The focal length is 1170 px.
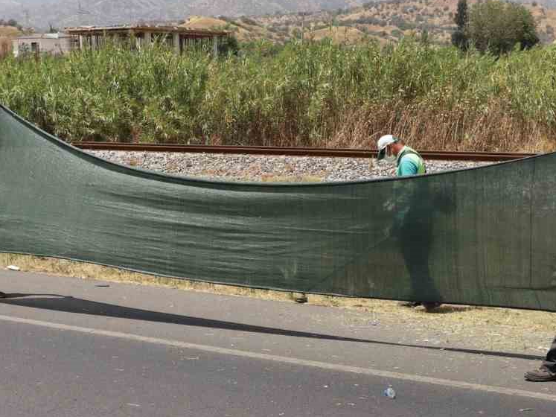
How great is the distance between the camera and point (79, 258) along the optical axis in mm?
11306

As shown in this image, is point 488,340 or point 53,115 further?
point 53,115

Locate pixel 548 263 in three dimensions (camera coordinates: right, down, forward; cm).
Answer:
(210, 43, 918)

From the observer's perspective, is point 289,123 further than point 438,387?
Yes

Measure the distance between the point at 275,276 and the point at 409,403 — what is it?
3.06m

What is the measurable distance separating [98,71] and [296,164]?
865 centimetres

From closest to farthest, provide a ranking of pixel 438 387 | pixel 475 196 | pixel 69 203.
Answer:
pixel 438 387 → pixel 475 196 → pixel 69 203

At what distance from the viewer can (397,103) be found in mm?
24853

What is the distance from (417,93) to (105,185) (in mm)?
14687

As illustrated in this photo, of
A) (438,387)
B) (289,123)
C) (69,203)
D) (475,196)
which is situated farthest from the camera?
(289,123)

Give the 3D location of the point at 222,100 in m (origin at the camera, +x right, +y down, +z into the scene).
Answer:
(-1.27, -2.45, 26.68)

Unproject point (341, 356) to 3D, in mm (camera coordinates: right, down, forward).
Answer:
(488, 1139, 9030)

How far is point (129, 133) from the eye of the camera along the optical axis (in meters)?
27.5

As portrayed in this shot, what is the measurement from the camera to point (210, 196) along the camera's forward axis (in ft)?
35.2

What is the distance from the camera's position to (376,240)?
9974 millimetres

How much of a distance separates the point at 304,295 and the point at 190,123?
1495 centimetres

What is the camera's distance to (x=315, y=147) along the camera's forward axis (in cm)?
2579

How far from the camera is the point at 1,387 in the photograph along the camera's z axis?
7866 millimetres

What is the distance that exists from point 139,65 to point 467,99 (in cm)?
795

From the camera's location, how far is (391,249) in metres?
9.91

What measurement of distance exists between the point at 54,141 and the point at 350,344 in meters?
3.87

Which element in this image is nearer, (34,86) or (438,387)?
(438,387)

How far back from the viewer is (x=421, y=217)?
386 inches
